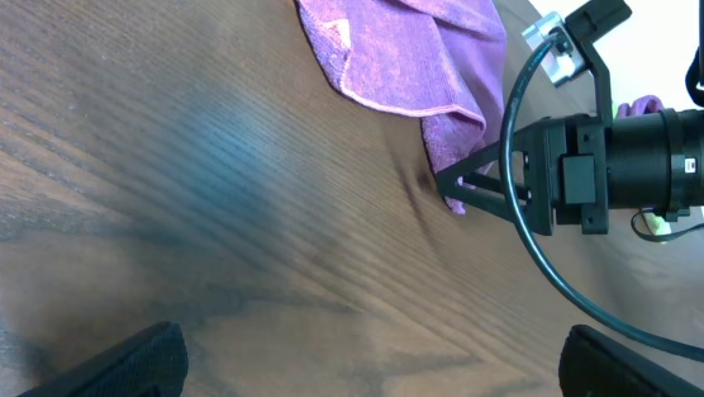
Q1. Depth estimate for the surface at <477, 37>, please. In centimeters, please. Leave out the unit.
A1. 40.5

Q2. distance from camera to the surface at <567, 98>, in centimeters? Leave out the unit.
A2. 56.6

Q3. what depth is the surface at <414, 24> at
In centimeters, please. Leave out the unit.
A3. 34.3

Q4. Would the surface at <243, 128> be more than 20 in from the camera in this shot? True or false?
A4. false

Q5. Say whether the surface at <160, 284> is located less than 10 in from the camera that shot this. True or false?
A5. true

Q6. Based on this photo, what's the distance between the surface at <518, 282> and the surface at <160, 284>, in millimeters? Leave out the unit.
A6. 288

